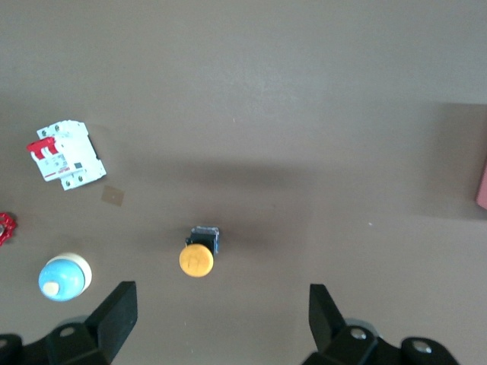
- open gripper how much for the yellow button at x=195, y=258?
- approximately 39 mm
